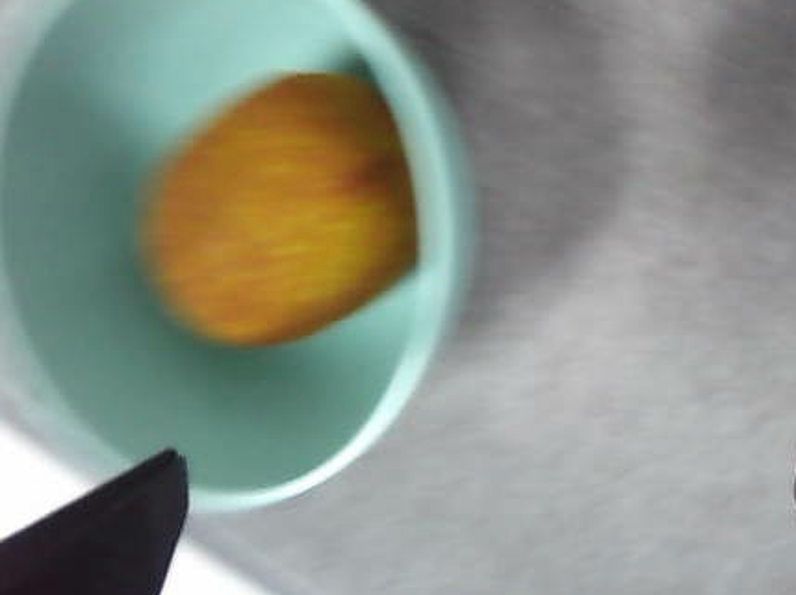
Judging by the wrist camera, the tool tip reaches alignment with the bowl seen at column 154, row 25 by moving up.
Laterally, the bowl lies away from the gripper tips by 8.0cm to the left.
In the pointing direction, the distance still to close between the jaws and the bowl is 10.3cm.
